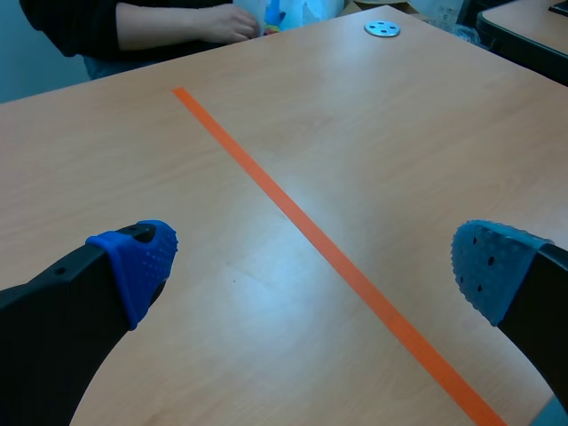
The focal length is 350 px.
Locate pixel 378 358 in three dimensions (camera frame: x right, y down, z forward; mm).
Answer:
(78, 119, 299)

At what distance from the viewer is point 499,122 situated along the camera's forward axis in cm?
53.7

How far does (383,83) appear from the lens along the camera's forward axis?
1.943ft

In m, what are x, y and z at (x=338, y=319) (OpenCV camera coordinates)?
(0.047, 0.091, 0.321)

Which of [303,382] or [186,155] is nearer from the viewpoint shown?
[303,382]

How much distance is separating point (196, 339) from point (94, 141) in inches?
12.51

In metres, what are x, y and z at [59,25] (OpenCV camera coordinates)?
(-0.451, -0.388, 0.685)

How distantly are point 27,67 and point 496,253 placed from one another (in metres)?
1.050

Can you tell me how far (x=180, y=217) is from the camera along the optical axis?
387 mm

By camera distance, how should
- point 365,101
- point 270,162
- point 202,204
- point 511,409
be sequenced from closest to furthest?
point 511,409 → point 202,204 → point 270,162 → point 365,101

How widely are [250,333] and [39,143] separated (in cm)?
38.7

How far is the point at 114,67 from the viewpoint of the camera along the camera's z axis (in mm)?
764

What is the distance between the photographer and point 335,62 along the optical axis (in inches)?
24.86

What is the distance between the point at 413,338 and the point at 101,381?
266mm

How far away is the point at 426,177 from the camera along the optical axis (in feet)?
1.474

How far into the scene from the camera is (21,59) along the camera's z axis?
31.57 inches

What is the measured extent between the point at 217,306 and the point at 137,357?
78 mm

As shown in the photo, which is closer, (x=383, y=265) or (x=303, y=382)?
(x=303, y=382)

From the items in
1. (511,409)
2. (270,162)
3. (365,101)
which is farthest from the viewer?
(365,101)

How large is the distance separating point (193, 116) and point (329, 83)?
0.768 feet

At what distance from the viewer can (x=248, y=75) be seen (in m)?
0.588

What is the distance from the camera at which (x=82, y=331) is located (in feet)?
0.247

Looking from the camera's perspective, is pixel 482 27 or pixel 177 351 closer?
pixel 177 351
